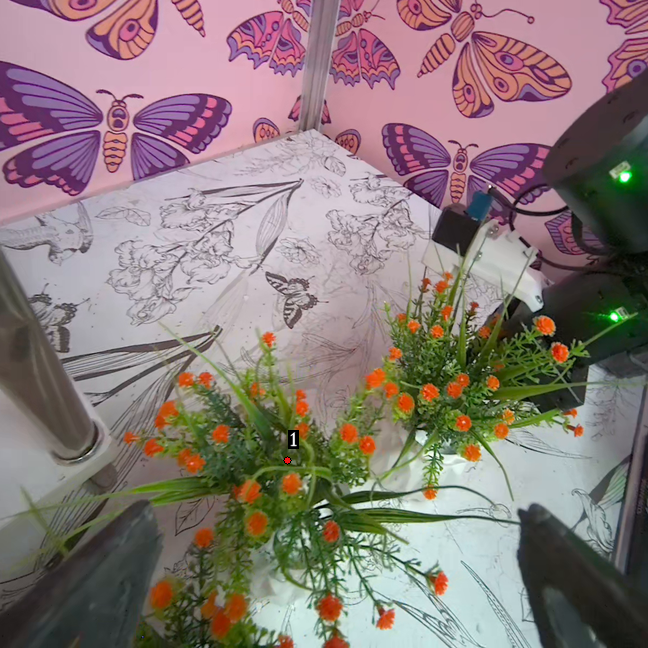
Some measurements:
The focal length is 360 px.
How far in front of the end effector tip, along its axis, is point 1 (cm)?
6.8 centimeters

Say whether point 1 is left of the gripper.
Yes

